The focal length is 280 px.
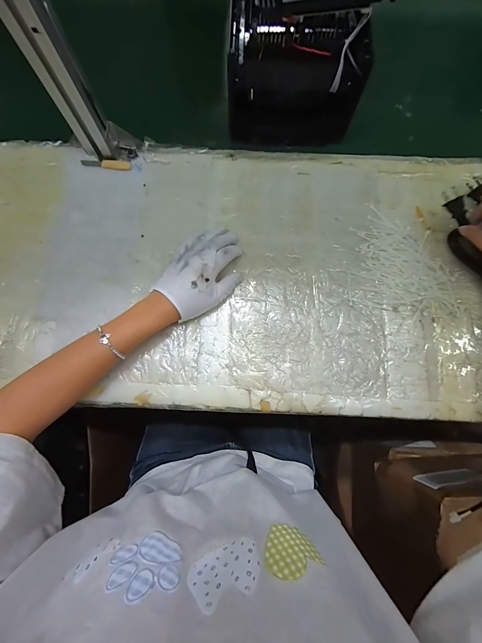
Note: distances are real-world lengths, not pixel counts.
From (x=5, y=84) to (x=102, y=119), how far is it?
1103 millimetres

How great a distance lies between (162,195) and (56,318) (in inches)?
9.78

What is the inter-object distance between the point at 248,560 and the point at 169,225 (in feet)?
1.41

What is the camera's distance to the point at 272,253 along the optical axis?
44.4 centimetres

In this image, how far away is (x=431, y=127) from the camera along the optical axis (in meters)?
0.53

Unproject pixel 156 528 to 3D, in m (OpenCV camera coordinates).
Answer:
(-0.083, 0.202, 0.278)

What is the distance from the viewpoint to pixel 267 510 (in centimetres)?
30.3

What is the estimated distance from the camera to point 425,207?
1.505ft

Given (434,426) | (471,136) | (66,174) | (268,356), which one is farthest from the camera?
(434,426)

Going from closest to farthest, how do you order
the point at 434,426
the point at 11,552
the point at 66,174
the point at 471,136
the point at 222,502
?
the point at 11,552, the point at 222,502, the point at 66,174, the point at 471,136, the point at 434,426

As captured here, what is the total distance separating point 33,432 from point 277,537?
0.29m

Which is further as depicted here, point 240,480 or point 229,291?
point 229,291

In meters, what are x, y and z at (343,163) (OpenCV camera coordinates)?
(0.171, -0.264, 0.475)

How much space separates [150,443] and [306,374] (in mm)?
349

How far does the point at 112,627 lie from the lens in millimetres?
195

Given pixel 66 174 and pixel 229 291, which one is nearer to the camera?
pixel 229 291

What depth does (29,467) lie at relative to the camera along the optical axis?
0.30 metres

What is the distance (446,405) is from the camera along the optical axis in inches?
15.39

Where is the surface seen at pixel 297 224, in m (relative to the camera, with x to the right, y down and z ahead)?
(0.091, -0.155, 0.455)

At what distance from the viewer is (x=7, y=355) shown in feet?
1.34

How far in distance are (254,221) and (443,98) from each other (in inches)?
16.98

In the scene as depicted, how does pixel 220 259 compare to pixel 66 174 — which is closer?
pixel 220 259

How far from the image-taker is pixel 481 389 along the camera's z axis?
0.40 m
